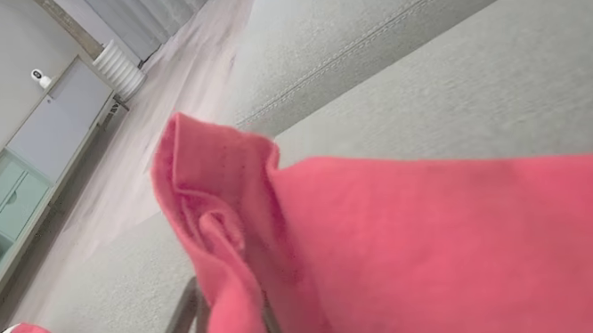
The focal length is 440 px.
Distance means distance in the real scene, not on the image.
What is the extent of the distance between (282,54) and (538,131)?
15.78 inches

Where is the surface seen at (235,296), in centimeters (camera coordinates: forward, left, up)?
(7.8, 1.1, -2.4)

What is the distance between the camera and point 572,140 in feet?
0.582

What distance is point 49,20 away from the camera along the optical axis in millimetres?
3267

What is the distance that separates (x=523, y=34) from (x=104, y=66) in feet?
11.220

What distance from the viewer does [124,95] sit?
3.324 meters

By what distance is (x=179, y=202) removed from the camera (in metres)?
0.103

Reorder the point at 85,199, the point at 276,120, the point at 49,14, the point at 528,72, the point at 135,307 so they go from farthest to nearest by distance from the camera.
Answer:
1. the point at 49,14
2. the point at 85,199
3. the point at 276,120
4. the point at 135,307
5. the point at 528,72

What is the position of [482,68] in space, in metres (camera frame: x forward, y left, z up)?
(0.249, -0.091, 0.047)

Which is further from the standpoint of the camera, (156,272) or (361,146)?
(156,272)

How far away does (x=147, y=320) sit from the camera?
0.283 m

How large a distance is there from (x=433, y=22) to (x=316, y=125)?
0.195 m

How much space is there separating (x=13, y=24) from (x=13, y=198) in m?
1.530

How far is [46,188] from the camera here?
2284 mm

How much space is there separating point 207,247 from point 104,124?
347.9cm

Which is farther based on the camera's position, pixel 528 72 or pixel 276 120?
pixel 276 120

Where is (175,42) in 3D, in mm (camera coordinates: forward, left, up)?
(3569, 951, 969)

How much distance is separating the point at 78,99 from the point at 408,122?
2.949m

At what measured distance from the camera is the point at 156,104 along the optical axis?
2623mm

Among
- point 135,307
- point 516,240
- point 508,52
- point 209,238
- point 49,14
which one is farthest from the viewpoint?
point 49,14

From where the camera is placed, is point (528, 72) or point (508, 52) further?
point (508, 52)

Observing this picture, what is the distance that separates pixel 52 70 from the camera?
10.131 feet

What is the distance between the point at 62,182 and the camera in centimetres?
240.8
